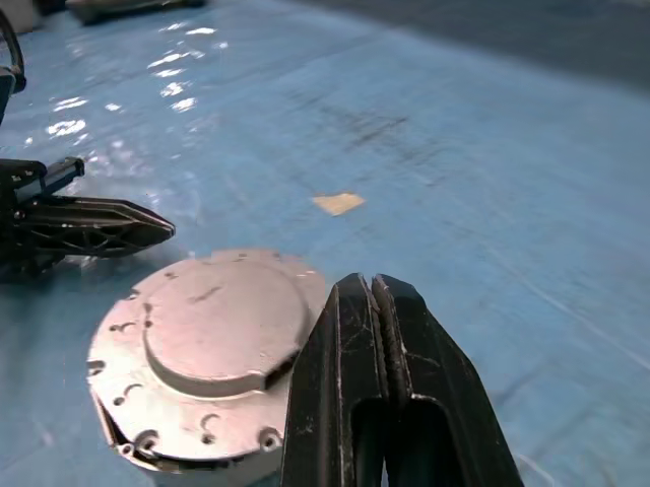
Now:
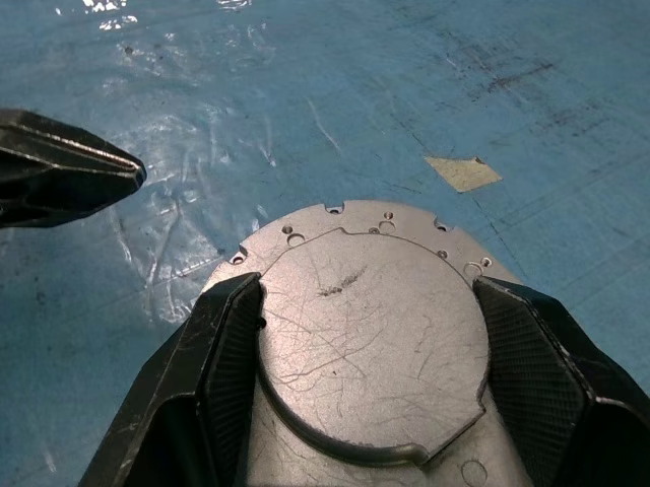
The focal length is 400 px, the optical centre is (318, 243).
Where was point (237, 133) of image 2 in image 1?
[173, 204]
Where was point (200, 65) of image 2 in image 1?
[143, 161]
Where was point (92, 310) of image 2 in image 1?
[76, 337]
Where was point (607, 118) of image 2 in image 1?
[442, 149]
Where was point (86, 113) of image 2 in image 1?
hidden
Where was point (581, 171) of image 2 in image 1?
[421, 188]
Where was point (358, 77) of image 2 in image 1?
[261, 151]
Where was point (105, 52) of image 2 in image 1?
hidden
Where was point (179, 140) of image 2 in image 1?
hidden
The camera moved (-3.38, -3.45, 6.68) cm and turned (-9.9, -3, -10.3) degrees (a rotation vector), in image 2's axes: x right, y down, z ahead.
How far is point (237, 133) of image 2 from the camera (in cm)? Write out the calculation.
In image 1: (173, 204)
Lens distortion: small
Corrected for the turn = (173, 204) rotated by (9.9, 3, 10.3) degrees = (207, 110)
Shift in x = 207 - 237 = -30 px
Pixels from centre = 207 - 318 = -111 px
Depth = (focal length * move right - pixels from centre * move ahead) / shift = (400 * (-3.38) - (-111) * 6.68) / (-30) = (-1352 - (-741.48)) / (-30) = -610.52 / (-30) = 20.4 cm
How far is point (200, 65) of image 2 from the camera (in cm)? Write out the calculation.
In image 1: (143, 161)
Lens distortion: small
Corrected for the turn = (143, 161) rotated by (9.9, 3, 10.3) degrees = (182, 58)
Shift in x = 182 - 200 = -18 px
Pixels from centre = 182 - 318 = -136 px
Depth = (focal length * move right - pixels from centre * move ahead) / shift = (400 * (-3.38) - (-136) * 6.68) / (-18) = (-1352 - (-908.48)) / (-18) = -443.52 / (-18) = 24.6 cm
